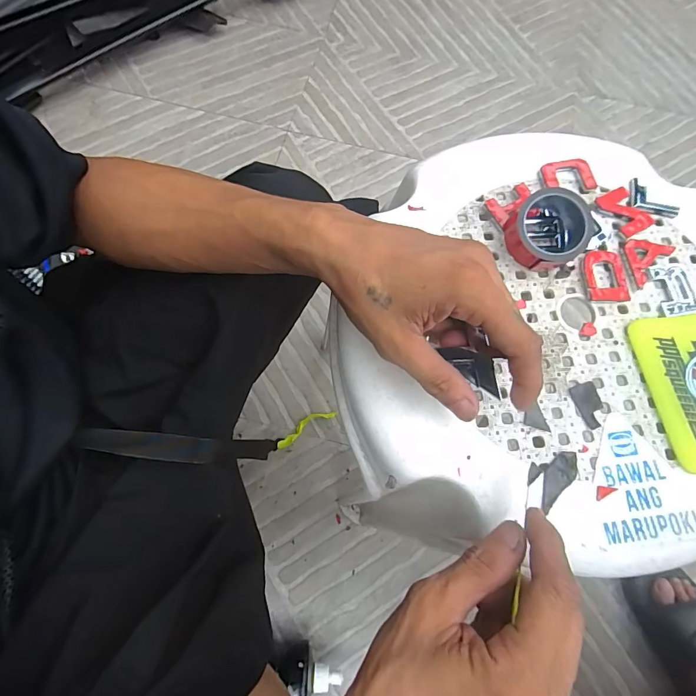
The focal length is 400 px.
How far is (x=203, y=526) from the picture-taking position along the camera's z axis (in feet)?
1.242

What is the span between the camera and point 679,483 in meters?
0.239

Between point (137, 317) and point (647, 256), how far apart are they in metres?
0.391

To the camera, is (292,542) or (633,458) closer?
(633,458)

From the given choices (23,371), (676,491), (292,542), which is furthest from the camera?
(292,542)

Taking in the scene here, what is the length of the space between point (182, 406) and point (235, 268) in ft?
0.561

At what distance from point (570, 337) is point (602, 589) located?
556 mm

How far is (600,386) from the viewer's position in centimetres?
25.7

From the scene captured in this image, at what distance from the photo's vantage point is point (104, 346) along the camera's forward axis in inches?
13.21

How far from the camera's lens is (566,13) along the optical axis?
0.966m

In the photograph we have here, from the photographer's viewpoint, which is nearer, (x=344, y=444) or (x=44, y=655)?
(x=44, y=655)

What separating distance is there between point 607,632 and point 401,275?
711mm

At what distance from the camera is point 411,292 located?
200 mm

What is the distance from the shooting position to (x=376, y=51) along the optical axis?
0.913m

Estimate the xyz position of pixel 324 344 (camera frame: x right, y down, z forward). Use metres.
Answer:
(-0.041, -0.006, 0.711)

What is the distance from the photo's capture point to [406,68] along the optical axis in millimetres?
915

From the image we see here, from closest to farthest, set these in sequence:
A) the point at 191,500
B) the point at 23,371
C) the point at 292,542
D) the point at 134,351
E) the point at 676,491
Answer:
the point at 676,491
the point at 23,371
the point at 134,351
the point at 191,500
the point at 292,542

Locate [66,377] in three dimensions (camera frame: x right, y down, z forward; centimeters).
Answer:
(-20.8, 2.2, 29.5)

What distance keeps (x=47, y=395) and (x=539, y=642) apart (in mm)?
328

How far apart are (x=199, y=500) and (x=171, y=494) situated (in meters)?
0.028

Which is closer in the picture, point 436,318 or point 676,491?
point 436,318

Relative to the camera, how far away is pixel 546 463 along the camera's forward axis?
241 millimetres

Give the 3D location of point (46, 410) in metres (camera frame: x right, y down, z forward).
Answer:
(-0.216, 0.045, 0.287)
